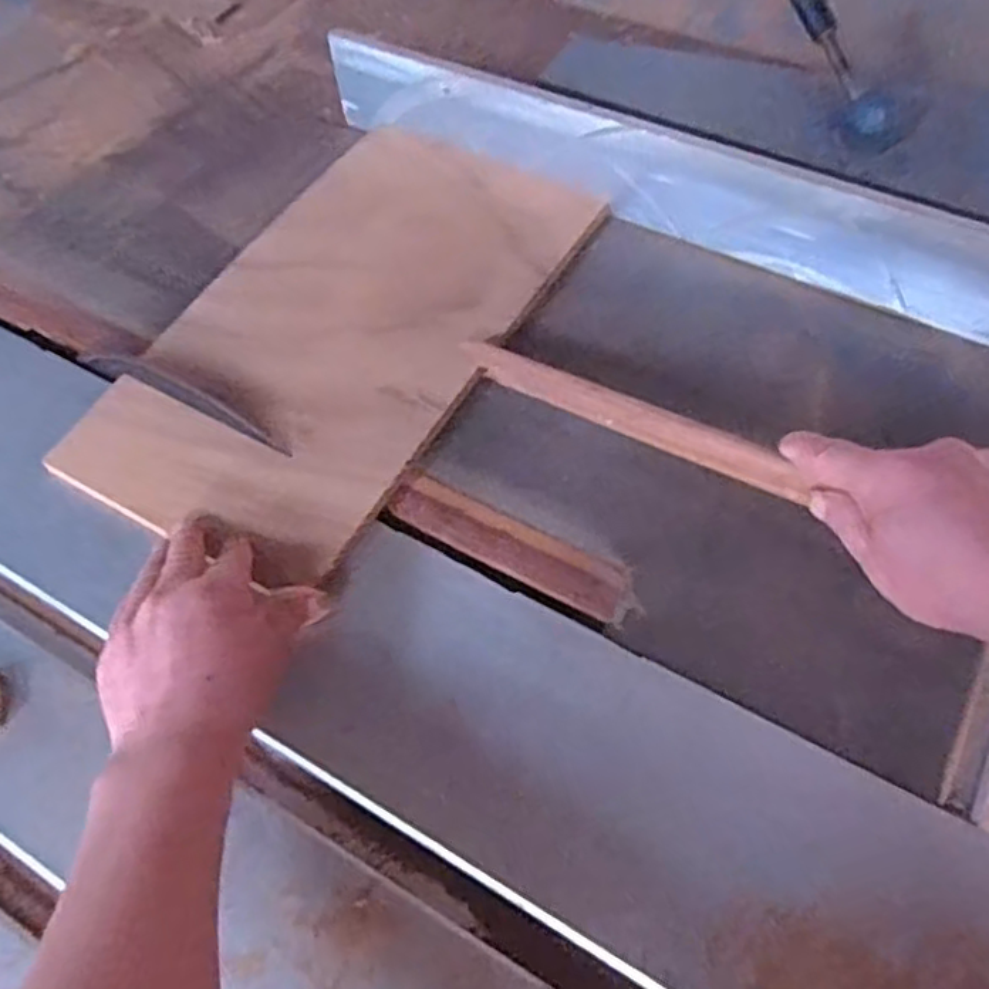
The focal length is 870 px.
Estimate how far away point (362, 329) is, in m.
0.591
